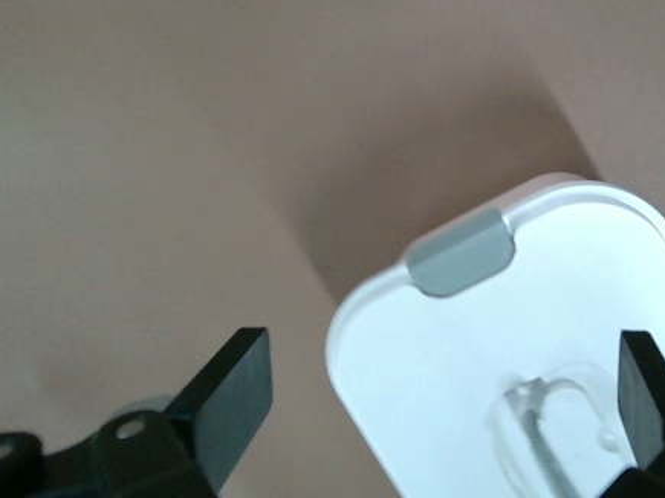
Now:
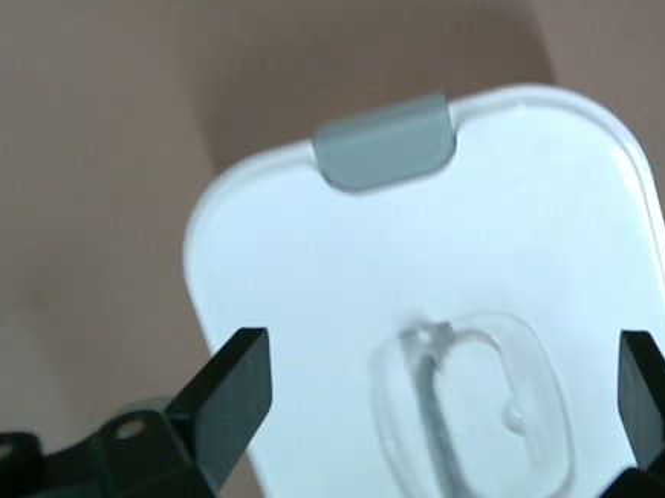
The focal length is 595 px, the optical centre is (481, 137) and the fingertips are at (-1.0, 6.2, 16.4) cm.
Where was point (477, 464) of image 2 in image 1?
[586, 481]
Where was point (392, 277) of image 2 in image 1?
[489, 353]
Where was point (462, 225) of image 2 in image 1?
[533, 303]
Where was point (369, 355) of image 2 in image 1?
[484, 415]
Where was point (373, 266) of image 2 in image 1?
[473, 348]
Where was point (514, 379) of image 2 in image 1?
[601, 411]
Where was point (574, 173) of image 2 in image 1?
[611, 246]
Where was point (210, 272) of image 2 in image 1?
[351, 379]
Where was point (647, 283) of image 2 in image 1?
out of view
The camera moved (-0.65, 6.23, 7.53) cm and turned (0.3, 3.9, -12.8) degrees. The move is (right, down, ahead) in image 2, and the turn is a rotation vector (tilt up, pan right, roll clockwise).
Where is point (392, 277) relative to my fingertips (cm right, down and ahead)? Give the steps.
In image 1: (489, 353)
Lens distortion: small
Corrected for the turn = (489, 353) rotated by (-0.3, -3.9, 12.8) degrees = (400, 349)
Shift in y = 349 - 277 = 72 px
Pixels from centre = 349 - 137 = 212 px
Depth = (focal length * move down - pixels from centre * move ahead) / shift = (595 * 6.23 - 212 * 7.53) / 72 = (3706.85 - 1596.36) / 72 = 2110.49 / 72 = 29.3 cm
Right of the camera = (x - centre x) * depth / focal length = (392 - 481) * 29.3 / 595 = -4.4 cm
Down from the camera = (y - centre y) * depth / focal length = (277 - 137) * 29.3 / 595 = 6.9 cm
From the fingertips = (right, down, depth) - fingertips = (-4.4, 6.9, 29.3) - (-1.0, 6.2, 16.4) = (-3.4, 0.7, 12.9) cm
Is that point where the fingertips would close? no
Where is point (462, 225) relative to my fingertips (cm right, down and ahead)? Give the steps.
In image 1: (533, 303)
Lens distortion: small
Corrected for the turn = (533, 303) rotated by (-0.3, -3.9, 12.8) degrees = (454, 309)
Shift in y = 309 - 225 = 84 px
Pixels from centre = 309 - 137 = 172 px
Depth = (focal length * move down - pixels from centre * move ahead) / shift = (595 * 6.23 - 172 * 7.53) / 84 = (3706.85 - 1295.16) / 84 = 2411.69 / 84 = 28.7 cm
Right of the camera = (x - centre x) * depth / focal length = (462 - 481) * 28.7 / 595 = -0.9 cm
Down from the camera = (y - centre y) * depth / focal length = (225 - 137) * 28.7 / 595 = 4.2 cm
From the fingertips = (right, down, depth) - fingertips = (-0.9, 4.2, 28.7) - (-1.0, 6.2, 16.4) = (0.1, -2.0, 12.3) cm
Is that point where the fingertips would close? no
